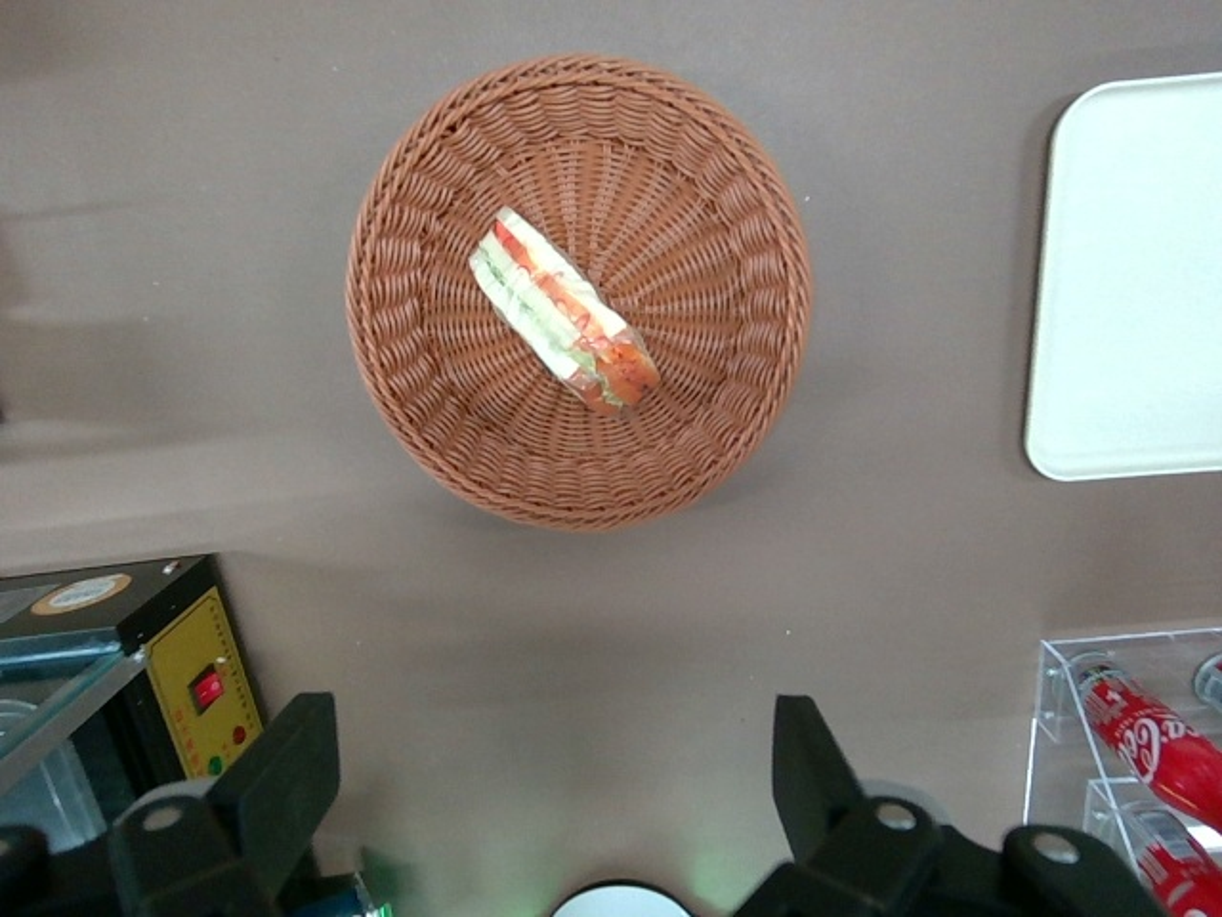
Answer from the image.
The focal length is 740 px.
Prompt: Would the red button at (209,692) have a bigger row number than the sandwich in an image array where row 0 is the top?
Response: yes

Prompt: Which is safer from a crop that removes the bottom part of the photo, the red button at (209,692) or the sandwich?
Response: the sandwich

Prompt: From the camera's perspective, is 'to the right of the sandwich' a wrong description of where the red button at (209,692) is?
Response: yes

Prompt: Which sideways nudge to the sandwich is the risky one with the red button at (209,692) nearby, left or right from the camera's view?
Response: left

